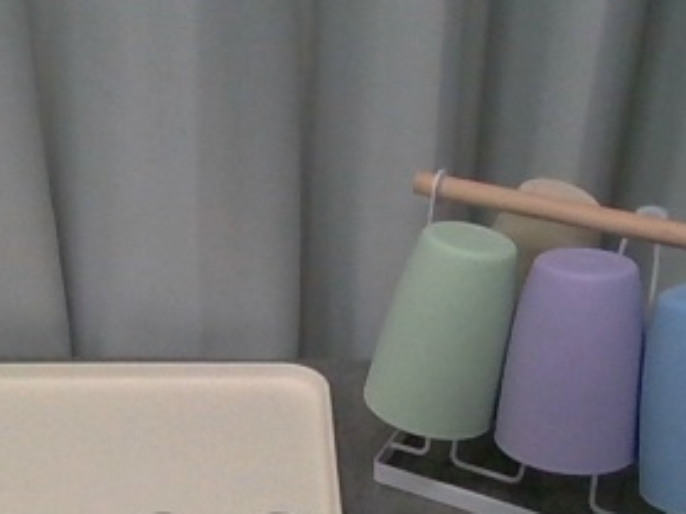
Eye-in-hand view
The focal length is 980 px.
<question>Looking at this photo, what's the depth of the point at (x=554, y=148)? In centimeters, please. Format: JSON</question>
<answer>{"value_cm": 72.3}</answer>
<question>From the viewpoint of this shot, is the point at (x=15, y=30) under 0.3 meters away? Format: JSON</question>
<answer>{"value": false}</answer>
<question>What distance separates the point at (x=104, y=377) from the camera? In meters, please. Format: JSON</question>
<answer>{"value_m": 0.722}</answer>
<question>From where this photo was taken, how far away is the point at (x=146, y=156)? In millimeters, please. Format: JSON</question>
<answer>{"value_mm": 686}</answer>
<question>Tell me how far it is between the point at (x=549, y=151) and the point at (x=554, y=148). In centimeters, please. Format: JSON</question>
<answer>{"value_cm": 0.4}</answer>
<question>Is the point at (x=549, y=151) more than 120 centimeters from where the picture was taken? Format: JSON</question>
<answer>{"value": false}</answer>
